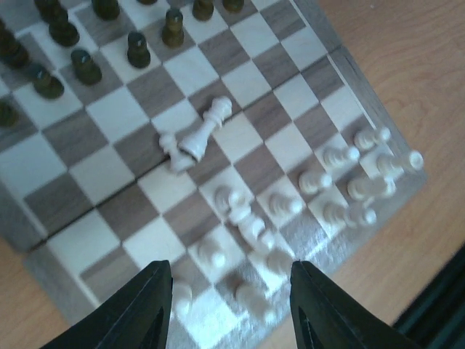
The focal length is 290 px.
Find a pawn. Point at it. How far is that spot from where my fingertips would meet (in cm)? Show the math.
Where the fingertips would meet: pixel (232, 278), depth ≈ 9.5 cm
Pawn: pixel (171, 33), depth ≈ 19.2 cm
Forward = object depth − fingertip depth = 19.2 − 9.5 = 9.7 cm
Right of the fingertips ≈ -4.0 cm
Down from the fingertips ≈ -13.1 cm
Straight-line distance = √(forward² + right² + down²) = √(9.7² + (-4.0)² + (-13.1)²) = 16.8 cm
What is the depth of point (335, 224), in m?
0.222
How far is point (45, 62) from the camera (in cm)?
18.3
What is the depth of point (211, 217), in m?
0.199
